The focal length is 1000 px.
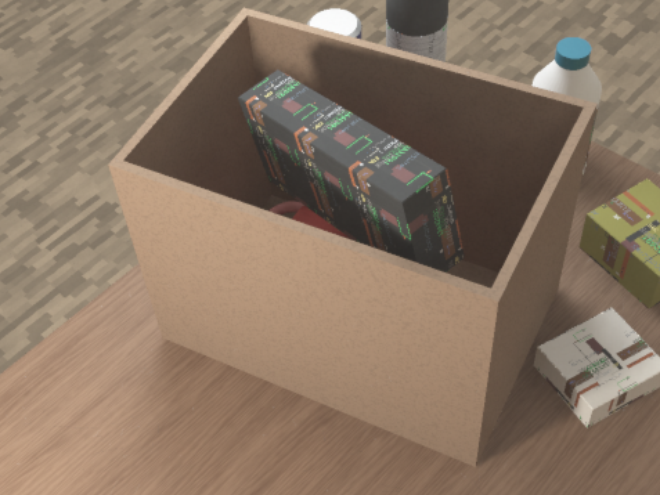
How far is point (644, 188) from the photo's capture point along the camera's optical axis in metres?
0.921

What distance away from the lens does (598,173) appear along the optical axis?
100.1cm

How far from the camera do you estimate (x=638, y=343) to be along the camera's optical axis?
0.834m

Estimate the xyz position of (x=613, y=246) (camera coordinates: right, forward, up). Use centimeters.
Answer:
(25.0, 89.3, 0.0)

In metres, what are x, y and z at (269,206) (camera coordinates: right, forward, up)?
(-0.060, 0.990, 0.040)

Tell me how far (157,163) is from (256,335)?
0.523 ft

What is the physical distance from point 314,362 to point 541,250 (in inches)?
7.87

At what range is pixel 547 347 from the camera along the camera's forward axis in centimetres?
83.6

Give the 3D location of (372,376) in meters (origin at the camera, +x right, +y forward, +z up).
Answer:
(0.033, 0.773, -0.100)

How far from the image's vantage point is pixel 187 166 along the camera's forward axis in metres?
0.823

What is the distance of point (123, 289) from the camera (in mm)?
935

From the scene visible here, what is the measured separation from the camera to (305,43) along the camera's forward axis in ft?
2.714

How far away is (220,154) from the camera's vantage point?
87.1 cm

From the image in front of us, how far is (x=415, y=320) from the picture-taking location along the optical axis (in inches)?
27.17
